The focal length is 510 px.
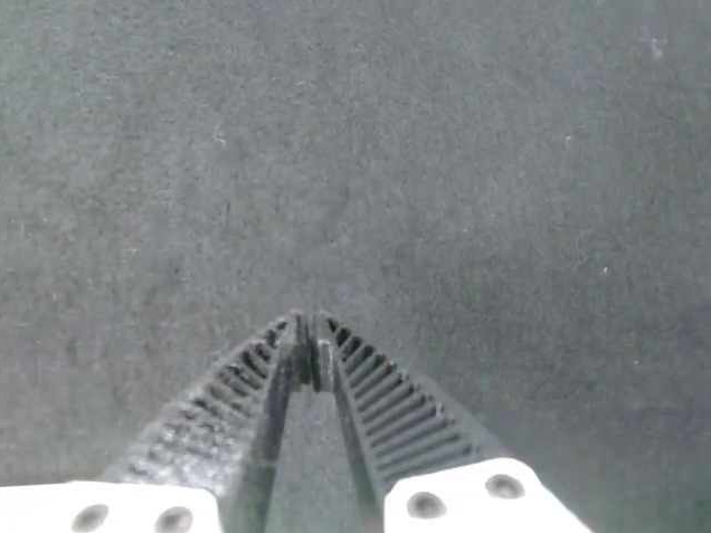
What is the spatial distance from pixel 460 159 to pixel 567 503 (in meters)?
0.121

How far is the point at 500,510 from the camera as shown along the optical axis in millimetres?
75

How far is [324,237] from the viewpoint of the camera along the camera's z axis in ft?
0.595

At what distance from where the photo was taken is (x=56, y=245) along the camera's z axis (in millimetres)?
182

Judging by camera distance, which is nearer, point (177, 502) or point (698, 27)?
point (177, 502)

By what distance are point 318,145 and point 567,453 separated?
136mm

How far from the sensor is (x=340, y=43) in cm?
19.6

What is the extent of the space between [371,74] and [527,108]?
0.060m

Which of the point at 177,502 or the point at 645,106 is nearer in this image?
the point at 177,502

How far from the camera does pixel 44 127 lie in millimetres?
190

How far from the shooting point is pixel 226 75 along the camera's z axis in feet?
0.638

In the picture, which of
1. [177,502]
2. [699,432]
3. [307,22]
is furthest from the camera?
[307,22]

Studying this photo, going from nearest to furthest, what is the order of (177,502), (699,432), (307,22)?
(177,502), (699,432), (307,22)

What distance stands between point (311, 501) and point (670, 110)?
0.615 ft

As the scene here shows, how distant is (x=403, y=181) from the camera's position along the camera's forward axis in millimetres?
185

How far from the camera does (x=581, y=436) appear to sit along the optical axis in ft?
0.554

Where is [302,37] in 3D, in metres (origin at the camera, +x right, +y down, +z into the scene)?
(-0.021, -0.089, 0.197)

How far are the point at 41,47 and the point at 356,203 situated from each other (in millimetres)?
139

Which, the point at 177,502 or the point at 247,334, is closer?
the point at 177,502

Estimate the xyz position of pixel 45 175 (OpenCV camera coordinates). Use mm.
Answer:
(-115, -33, 186)

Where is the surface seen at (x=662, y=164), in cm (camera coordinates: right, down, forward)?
(11.0, -3.7, 18.4)

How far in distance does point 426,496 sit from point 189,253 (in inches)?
5.11

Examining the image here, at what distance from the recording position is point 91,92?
0.193 meters
